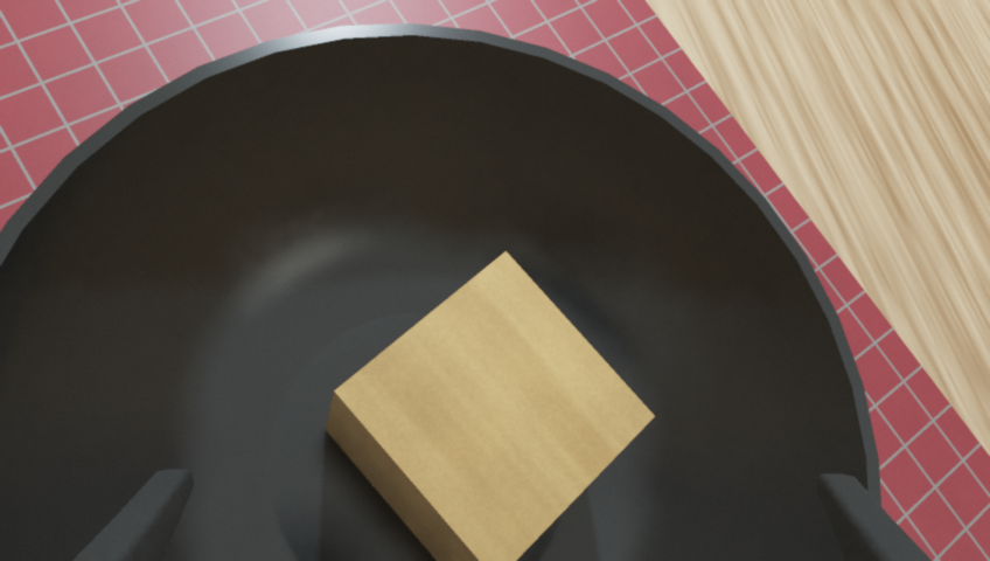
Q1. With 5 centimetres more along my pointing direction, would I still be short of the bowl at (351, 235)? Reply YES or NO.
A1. YES

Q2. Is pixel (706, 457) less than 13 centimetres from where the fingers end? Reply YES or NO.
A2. YES

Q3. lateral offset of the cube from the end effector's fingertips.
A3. left 0.3 centimetres

